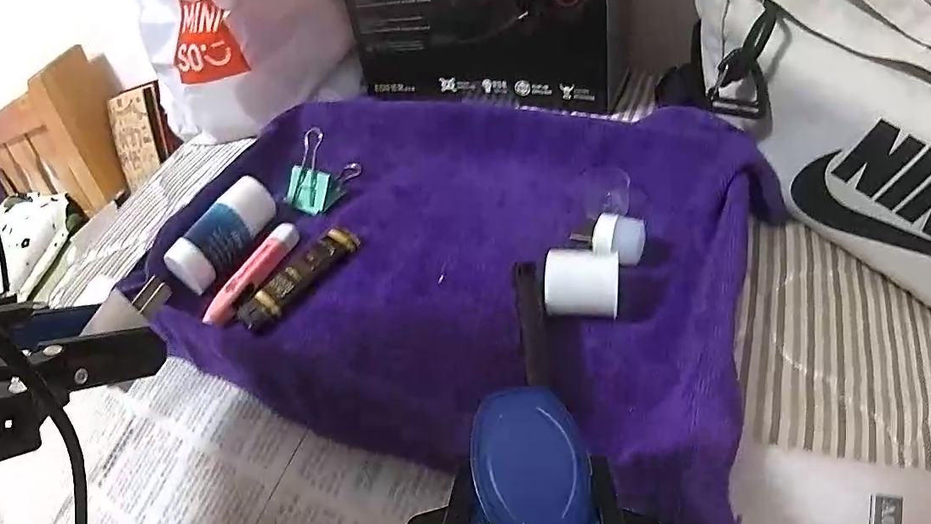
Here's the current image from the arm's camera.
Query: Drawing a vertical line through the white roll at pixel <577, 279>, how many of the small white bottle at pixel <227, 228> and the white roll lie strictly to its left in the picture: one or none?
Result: one
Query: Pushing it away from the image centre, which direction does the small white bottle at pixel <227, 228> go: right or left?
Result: left
